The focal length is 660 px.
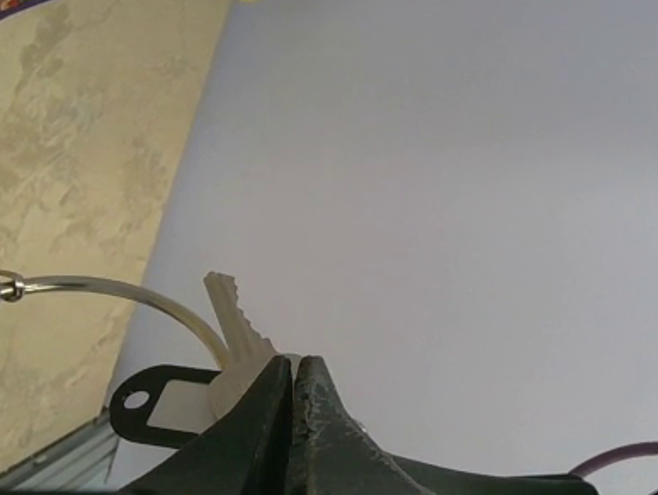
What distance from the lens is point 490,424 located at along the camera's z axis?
2.474ft

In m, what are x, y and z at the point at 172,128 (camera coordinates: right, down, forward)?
(-0.168, -0.127, 0.711)

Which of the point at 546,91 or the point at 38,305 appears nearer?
the point at 38,305

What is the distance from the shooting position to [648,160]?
710 millimetres

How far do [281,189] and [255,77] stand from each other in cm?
13.5

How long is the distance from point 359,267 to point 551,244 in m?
0.22

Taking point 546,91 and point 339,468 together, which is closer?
point 339,468

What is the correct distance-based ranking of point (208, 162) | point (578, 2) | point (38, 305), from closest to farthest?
point (38, 305)
point (578, 2)
point (208, 162)

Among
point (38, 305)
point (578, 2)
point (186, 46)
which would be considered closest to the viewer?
point (38, 305)

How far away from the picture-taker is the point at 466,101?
73.9 cm

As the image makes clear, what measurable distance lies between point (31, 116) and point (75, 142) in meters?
0.07

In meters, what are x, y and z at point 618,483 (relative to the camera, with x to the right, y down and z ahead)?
(0.326, 0.266, 0.736)

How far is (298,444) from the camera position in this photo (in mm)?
90

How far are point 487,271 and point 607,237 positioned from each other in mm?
135

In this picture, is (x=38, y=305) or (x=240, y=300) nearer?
(x=38, y=305)

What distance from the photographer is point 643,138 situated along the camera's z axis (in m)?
0.71

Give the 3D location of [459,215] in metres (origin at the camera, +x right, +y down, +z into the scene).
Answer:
(0.148, -0.036, 0.747)

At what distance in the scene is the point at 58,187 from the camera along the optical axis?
1.784 ft

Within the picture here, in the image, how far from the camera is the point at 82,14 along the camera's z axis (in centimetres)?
49.3

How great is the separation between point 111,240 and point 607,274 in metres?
0.53

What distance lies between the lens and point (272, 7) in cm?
76.9

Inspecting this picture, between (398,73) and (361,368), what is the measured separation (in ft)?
1.12

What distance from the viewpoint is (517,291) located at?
2.430 feet
